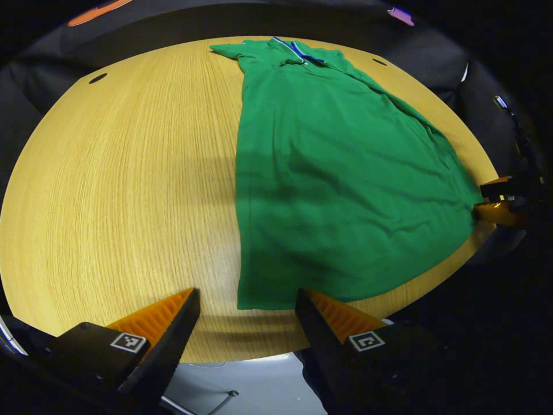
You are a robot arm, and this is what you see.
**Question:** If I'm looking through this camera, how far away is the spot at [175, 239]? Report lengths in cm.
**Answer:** around 12.4 cm

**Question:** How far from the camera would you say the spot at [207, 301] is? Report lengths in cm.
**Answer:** around 11.6 cm

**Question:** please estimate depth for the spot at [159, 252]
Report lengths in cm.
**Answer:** around 11.8 cm

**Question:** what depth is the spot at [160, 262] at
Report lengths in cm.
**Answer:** around 11.6 cm

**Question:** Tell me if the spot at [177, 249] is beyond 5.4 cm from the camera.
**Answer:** yes

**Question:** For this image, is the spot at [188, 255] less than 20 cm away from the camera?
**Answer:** yes

